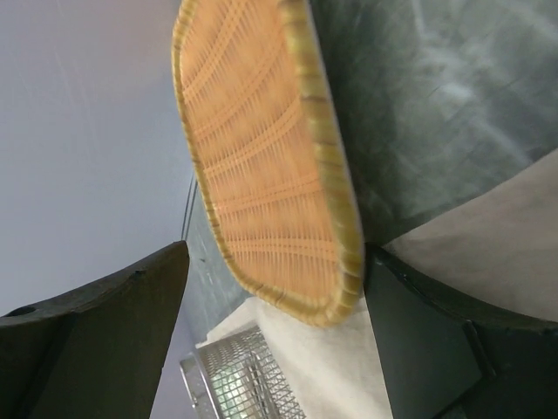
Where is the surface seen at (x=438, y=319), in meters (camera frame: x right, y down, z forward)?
(0.033, 0.024, 0.072)

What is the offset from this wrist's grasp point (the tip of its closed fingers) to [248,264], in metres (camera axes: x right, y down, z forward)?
(-0.021, 0.022, 0.096)

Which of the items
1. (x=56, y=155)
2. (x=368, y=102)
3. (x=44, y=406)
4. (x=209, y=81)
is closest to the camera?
(x=44, y=406)

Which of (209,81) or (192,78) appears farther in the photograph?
(192,78)

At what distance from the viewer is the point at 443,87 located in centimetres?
9.8

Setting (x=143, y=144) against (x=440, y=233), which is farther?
(x=143, y=144)

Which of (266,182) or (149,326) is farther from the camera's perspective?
(266,182)

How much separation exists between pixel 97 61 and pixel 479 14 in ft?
0.781

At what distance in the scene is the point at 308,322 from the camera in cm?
17.3

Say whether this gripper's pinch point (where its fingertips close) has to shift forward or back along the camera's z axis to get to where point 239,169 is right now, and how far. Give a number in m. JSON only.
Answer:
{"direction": "forward", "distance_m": 0.066}

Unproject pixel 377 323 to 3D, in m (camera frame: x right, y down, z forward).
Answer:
(0.032, 0.041, 0.122)

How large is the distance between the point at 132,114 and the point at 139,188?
6.02 inches

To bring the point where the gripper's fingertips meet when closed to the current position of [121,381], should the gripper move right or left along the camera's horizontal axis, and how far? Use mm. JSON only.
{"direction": "left", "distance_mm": 38}

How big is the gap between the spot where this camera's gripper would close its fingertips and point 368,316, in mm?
51

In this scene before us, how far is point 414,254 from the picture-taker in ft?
0.405

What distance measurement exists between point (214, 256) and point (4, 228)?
0.235 meters

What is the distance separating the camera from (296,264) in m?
0.182

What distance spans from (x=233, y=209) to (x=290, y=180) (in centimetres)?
9.1

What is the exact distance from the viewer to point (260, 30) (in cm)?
14.8

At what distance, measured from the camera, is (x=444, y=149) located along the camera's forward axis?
103 mm

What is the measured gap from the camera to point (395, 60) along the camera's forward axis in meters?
0.109

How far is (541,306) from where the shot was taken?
0.090 meters

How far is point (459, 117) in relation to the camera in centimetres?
9.6

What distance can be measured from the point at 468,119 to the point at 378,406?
0.445 feet

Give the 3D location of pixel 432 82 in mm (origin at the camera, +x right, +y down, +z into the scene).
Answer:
(43, -37, 100)

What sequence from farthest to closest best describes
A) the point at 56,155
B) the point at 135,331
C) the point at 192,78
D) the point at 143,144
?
the point at 143,144 → the point at 56,155 → the point at 192,78 → the point at 135,331

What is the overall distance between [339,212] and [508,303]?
0.191 ft
